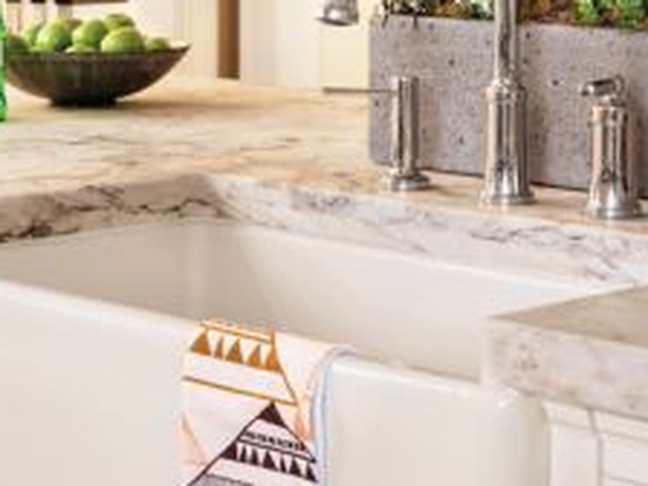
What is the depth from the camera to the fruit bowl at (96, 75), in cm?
276.0
